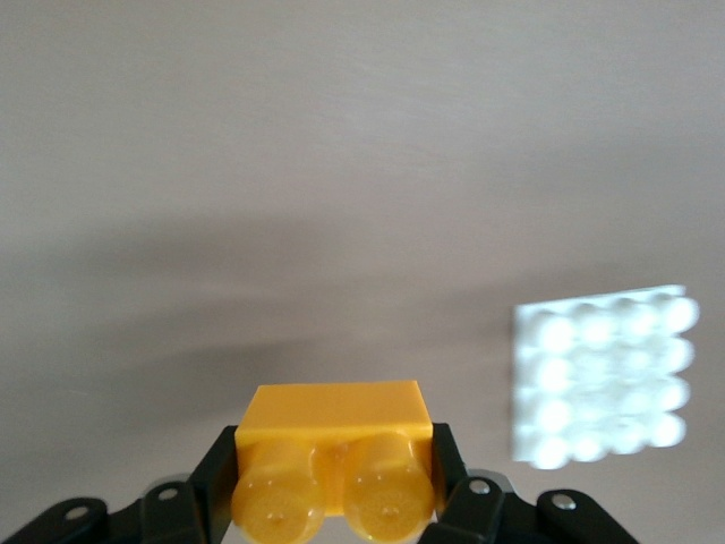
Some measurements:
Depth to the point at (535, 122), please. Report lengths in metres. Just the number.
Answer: 0.278
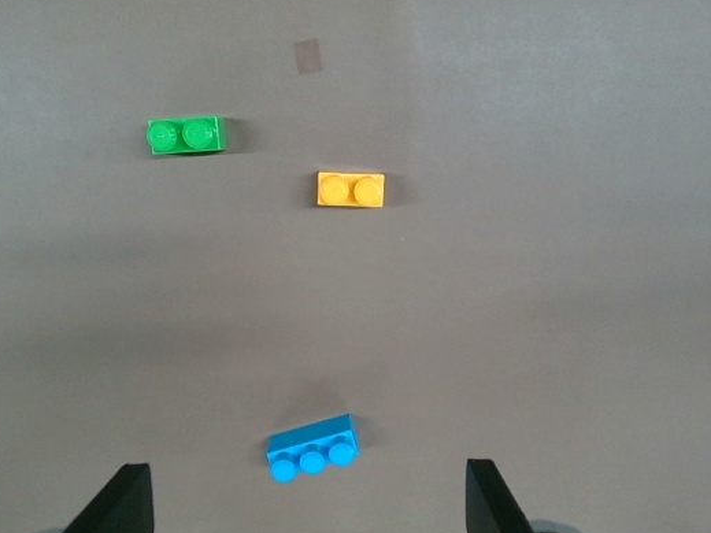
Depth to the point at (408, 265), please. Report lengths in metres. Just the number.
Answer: 0.560
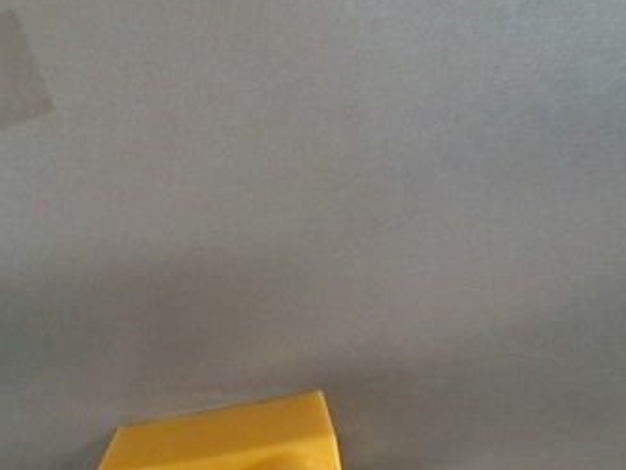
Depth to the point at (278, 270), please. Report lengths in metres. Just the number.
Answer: 0.212
